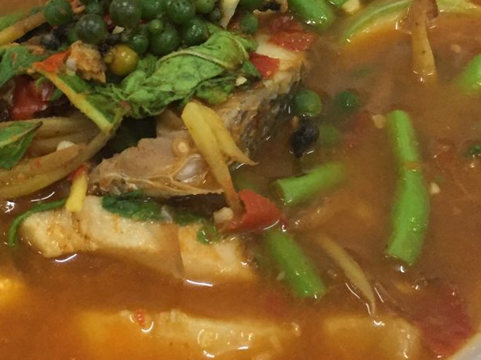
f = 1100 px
**Can you estimate how far the green peppercorn cluster at (145, 10) is from the green bean at (406, 192)?**
Approx. 8.0 cm

**Camera-to-red chili slice at (256, 213) range?**
Approx. 26.8 cm

**what depth is the green peppercorn cluster at**
Approx. 28.3 cm

**The holy basil leaf at (183, 75) is how far from the camera?**
Approx. 27.8 cm

**Is the fish piece at (138, 242) nearer than 60 cm to the camera or not?**
Yes

